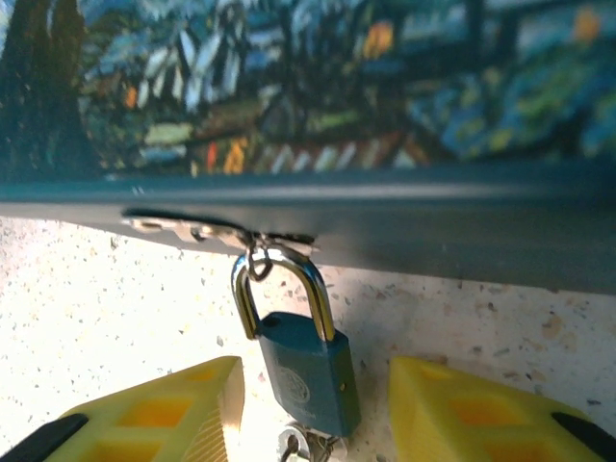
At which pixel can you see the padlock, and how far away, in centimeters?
(305, 368), 8.2 centimeters

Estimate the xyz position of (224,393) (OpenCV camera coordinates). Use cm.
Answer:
(-1.7, 3.2, 7.7)

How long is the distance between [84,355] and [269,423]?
0.341 ft

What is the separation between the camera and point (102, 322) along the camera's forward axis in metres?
0.166

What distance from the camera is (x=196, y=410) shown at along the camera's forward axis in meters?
0.066

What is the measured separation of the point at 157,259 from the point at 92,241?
0.053 metres

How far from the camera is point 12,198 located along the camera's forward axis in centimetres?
6.6

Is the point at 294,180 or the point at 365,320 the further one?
the point at 365,320

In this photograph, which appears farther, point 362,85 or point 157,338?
point 157,338

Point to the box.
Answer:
[404, 217]

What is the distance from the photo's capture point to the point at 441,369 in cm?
8.1

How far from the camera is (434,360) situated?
9.4cm

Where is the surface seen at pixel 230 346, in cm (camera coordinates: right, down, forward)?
(-2.7, 3.8, 12.7)

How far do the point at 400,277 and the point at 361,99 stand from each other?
7.7 centimetres

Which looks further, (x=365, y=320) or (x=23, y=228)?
(x=23, y=228)

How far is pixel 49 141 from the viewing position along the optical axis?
6.2 centimetres

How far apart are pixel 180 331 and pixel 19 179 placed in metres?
0.089

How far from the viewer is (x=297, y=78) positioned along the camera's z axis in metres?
0.037

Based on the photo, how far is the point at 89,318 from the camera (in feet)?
0.564
